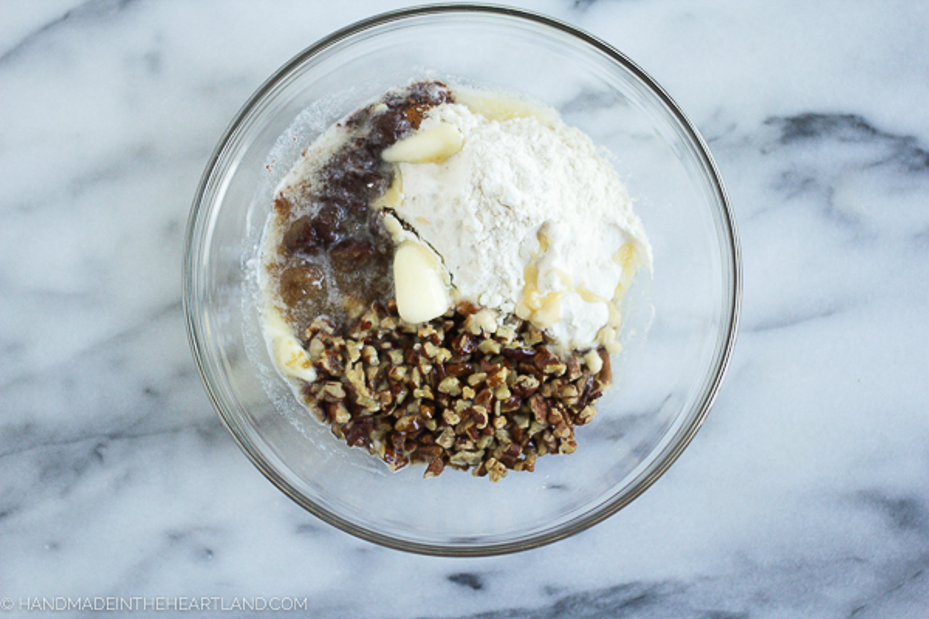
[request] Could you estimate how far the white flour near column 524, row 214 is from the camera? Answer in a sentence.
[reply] Relative to the camera, the white flour near column 524, row 214 sits at a depth of 280 millimeters.
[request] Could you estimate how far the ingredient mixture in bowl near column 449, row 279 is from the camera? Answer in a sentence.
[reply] Relative to the camera, the ingredient mixture in bowl near column 449, row 279 sits at a depth of 298 millimeters.
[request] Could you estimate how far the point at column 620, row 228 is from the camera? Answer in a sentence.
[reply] Relative to the camera, the point at column 620, row 228 sits at a depth of 304 millimeters.
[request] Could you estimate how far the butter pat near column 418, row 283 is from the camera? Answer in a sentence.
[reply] Relative to the camera, the butter pat near column 418, row 283 sits at a depth of 291 millimeters.
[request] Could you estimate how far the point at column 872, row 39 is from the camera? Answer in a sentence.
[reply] Relative to the camera, the point at column 872, row 39 sits at a depth of 339 millimeters.
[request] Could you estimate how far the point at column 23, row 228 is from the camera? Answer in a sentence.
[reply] Relative to the camera, the point at column 23, row 228 sits at a depth of 330 millimeters.
